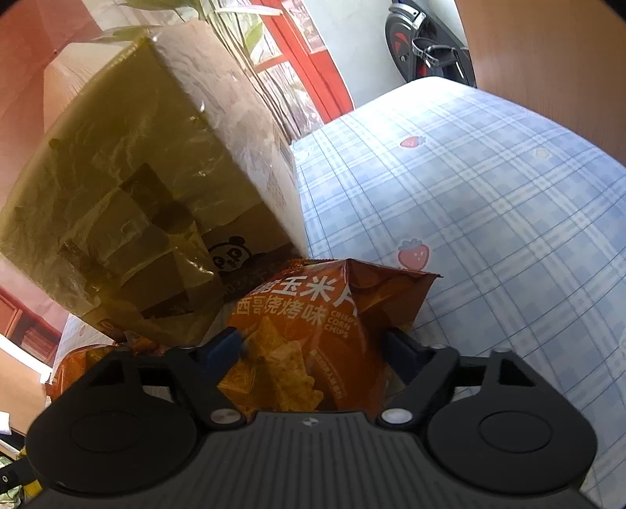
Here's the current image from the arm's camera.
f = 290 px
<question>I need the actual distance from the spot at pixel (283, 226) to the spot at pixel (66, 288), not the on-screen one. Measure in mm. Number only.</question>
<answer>241</answer>
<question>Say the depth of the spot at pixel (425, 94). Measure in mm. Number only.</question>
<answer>357</answer>
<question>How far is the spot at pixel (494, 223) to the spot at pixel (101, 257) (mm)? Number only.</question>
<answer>316</answer>
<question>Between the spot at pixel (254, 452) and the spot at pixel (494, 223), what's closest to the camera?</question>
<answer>spot at pixel (254, 452)</answer>
